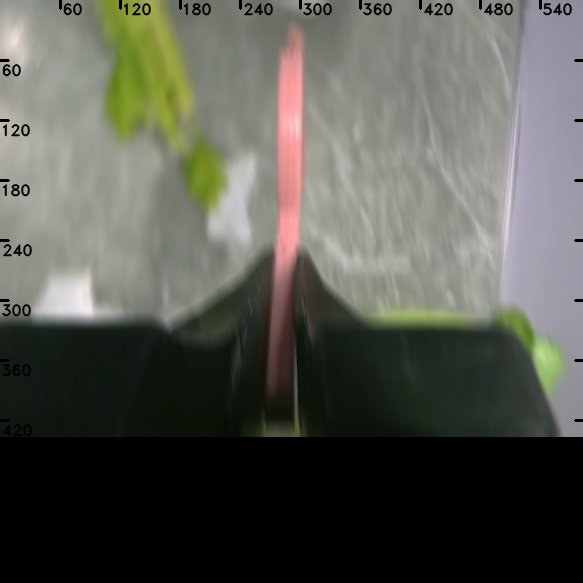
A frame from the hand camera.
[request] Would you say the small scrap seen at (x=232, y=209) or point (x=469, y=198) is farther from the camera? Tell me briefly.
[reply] Looks like point (x=469, y=198).
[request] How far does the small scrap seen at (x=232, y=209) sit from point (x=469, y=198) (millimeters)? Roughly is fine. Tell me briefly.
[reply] The distance is about 338 mm.
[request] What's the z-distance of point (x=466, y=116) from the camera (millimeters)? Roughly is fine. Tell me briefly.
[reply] The camera is 493 mm from point (x=466, y=116).
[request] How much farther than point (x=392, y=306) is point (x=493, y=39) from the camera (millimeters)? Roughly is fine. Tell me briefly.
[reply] Just about 97 mm.
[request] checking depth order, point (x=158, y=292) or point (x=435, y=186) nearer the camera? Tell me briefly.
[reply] Point (x=158, y=292) is nearer.
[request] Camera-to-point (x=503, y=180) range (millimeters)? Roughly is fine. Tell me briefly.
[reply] Close to 530 mm.
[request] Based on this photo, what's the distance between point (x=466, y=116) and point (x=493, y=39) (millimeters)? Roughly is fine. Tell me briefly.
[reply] approx 137 mm
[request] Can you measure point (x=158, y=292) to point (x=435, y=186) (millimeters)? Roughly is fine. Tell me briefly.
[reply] The distance is about 352 mm.
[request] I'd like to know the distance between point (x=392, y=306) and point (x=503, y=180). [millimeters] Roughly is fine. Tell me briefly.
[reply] Best guess: 272 mm.
